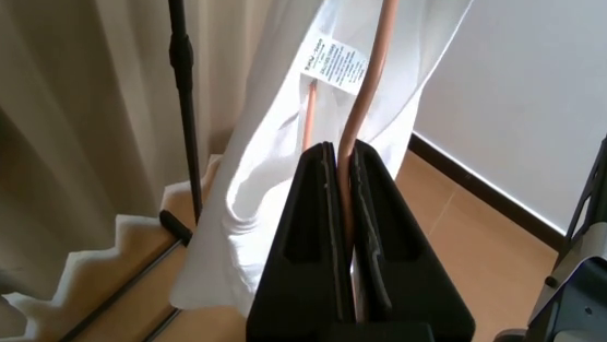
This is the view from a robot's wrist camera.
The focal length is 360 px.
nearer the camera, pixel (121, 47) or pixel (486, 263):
pixel (121, 47)
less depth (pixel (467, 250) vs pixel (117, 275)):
pixel (117, 275)
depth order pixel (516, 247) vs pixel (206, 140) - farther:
pixel (516, 247)
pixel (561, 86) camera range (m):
1.13
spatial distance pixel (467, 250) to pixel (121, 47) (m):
1.34
